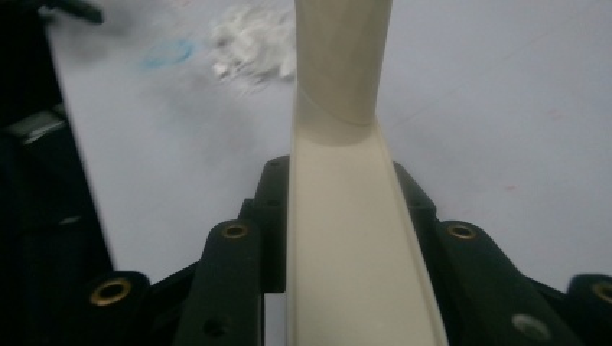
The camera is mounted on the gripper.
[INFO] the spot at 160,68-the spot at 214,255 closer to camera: the spot at 214,255
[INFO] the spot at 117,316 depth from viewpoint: 5.4 cm
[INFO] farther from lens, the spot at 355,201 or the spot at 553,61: the spot at 553,61
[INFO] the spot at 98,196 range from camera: 22.7 cm
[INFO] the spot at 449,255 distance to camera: 6.5 cm
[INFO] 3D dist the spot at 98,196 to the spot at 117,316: 21.0 cm
